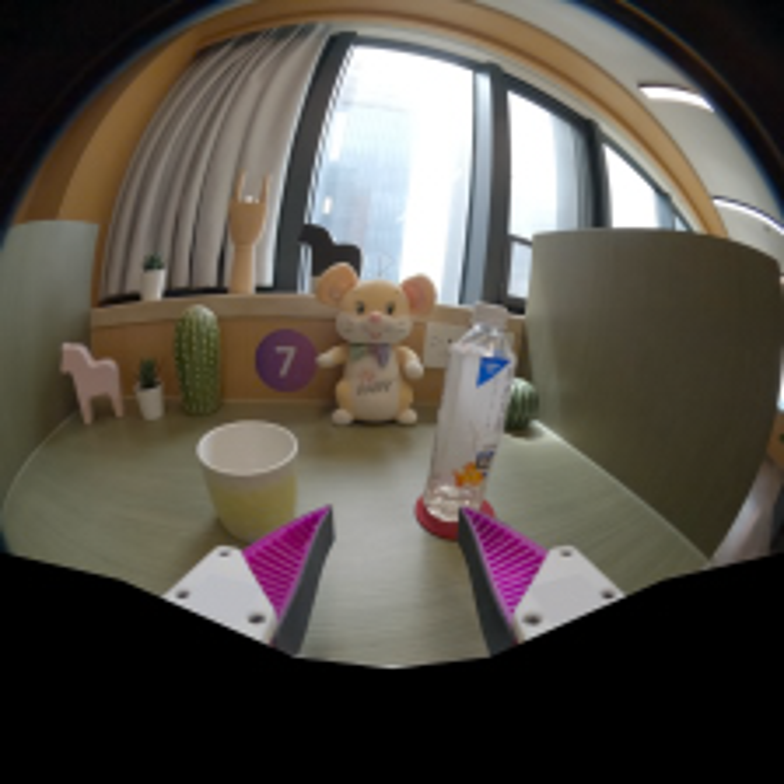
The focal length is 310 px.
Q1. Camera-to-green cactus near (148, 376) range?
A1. 0.40 m

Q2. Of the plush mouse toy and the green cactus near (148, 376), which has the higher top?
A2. the plush mouse toy

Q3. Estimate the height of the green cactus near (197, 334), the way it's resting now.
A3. 0.17 m

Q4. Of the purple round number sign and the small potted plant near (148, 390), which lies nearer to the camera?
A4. the small potted plant

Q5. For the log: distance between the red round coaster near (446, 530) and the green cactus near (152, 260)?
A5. 0.67 m

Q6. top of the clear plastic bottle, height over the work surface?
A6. 0.21 m

